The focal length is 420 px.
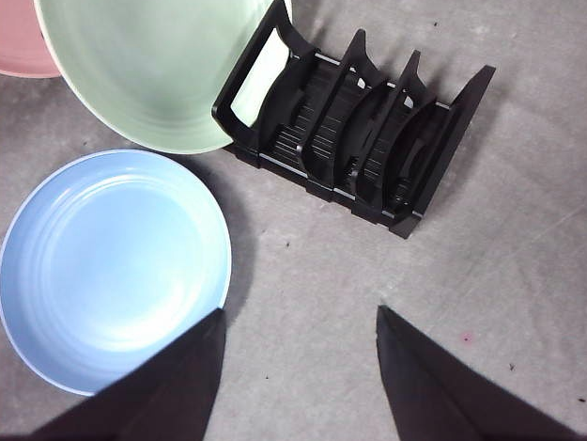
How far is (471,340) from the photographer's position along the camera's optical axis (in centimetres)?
32.9

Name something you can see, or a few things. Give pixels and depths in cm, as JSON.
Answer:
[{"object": "rack", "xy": [357, 136], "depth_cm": 34.9}, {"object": "blue plate", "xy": [108, 263], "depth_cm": 36.8}]

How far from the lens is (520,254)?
1.106 feet

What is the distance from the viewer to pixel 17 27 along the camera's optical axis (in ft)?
1.187

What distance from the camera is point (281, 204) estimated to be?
1.205 feet

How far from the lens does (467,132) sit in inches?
14.28

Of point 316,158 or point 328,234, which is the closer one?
point 316,158

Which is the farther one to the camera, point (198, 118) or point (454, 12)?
point (454, 12)

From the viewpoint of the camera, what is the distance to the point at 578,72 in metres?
0.361

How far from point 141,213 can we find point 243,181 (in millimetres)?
94

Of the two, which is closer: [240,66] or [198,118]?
[240,66]

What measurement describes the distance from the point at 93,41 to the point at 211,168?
13.5cm

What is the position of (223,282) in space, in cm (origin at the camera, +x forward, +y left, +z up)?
(34.6, 5.7, -5.1)

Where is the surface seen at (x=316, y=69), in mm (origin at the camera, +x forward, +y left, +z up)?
(368, -20, 132)

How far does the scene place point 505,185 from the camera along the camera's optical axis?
1.145ft

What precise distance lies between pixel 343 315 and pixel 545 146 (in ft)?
0.718

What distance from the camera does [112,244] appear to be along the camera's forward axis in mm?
371

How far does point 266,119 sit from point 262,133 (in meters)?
0.012
